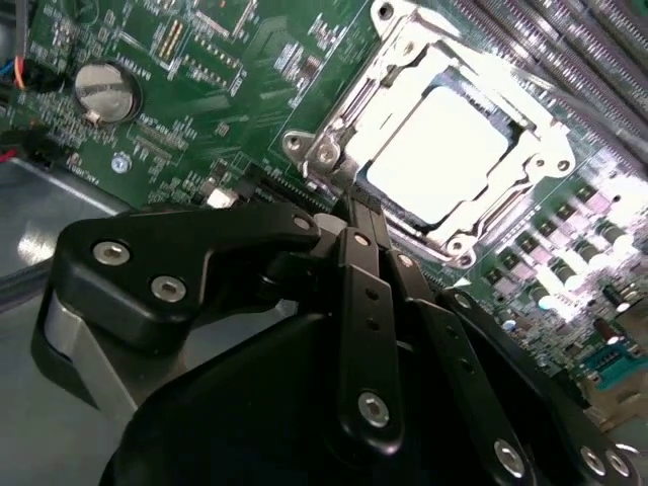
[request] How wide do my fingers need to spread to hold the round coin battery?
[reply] 2.3 centimeters.
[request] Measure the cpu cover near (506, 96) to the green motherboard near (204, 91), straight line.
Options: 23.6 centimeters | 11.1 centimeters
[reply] 11.1 centimeters
